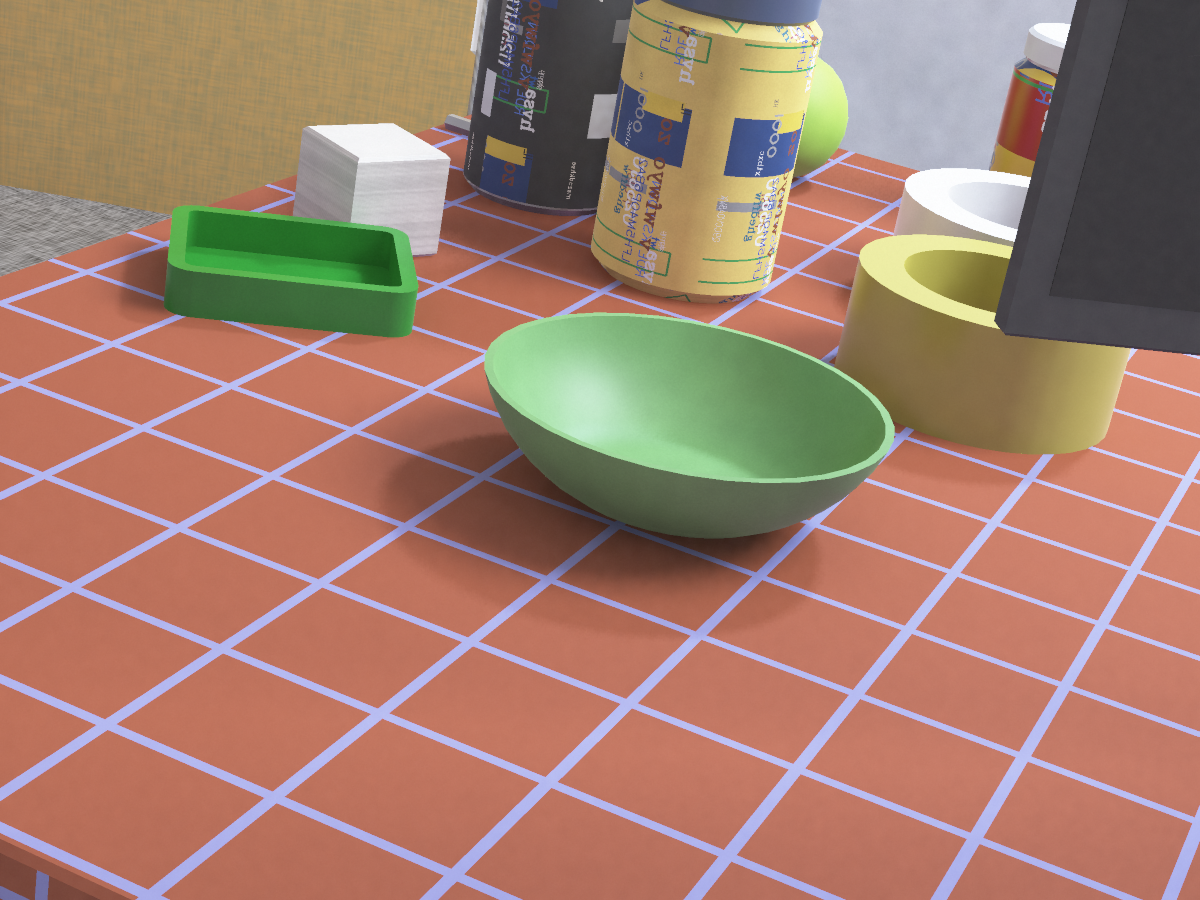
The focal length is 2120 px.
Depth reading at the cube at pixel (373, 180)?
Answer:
Approximately 86.4cm.
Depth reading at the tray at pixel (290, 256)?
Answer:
Approximately 86.0cm.
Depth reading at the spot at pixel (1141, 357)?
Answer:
Approximately 93.5cm.
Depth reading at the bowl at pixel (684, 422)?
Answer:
Approximately 75.4cm.
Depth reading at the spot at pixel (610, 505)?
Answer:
Approximately 66.3cm.
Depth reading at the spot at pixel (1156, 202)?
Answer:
Approximately 51.8cm.
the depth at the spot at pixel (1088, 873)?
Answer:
Looks like 54.6cm.
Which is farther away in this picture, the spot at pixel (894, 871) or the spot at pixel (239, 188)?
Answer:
the spot at pixel (239, 188)
